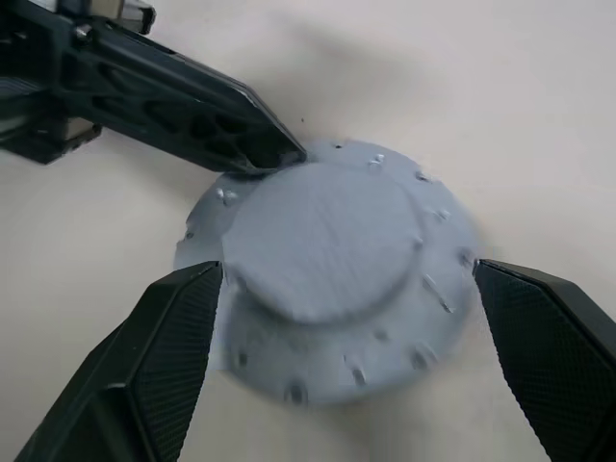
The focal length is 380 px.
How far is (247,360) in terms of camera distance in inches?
4.26

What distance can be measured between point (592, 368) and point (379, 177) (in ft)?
0.257

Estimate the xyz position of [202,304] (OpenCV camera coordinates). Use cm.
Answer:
(-2.3, 1.6, 8.5)

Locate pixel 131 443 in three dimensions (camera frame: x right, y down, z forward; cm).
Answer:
(-2.6, 3.3, 5.8)

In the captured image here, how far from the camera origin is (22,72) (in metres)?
0.103

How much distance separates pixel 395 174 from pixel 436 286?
0.042 m

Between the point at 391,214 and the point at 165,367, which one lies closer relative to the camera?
the point at 165,367

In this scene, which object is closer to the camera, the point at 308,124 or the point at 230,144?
the point at 230,144

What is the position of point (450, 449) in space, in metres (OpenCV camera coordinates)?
(0.045, 0.066, 0.114)

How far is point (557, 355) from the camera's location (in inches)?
2.65

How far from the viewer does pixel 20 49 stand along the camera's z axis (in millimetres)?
100

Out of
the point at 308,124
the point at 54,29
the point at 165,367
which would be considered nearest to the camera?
the point at 165,367

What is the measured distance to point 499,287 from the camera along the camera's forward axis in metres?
0.089

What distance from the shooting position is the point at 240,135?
124mm

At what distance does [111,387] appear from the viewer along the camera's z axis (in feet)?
0.181

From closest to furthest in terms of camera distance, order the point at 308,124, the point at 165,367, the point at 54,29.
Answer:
the point at 165,367 → the point at 54,29 → the point at 308,124

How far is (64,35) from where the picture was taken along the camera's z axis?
0.098 metres

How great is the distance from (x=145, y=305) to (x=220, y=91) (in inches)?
2.71

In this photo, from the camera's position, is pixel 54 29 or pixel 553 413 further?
pixel 54 29

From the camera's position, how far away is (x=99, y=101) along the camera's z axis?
0.112m

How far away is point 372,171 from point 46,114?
0.102 meters

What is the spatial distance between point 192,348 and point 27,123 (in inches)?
3.30

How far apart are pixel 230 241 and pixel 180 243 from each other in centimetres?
2.3
